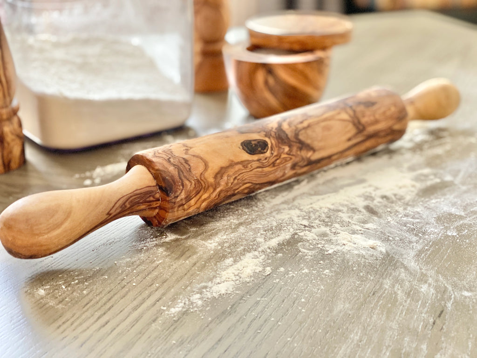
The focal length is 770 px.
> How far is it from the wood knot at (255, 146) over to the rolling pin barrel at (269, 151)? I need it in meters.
0.013 m
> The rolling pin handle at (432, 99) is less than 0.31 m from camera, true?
No
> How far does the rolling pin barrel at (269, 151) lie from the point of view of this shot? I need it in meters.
0.596 m
